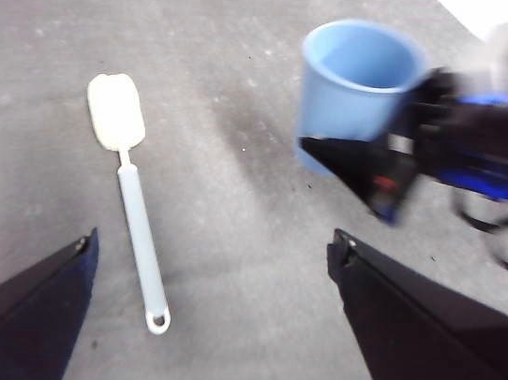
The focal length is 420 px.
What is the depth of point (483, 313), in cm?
8.3
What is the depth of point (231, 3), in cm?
73.1
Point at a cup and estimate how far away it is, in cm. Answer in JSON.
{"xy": [363, 68], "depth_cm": 35.8}
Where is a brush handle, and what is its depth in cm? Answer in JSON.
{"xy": [153, 289], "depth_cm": 37.0}
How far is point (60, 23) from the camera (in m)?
0.575
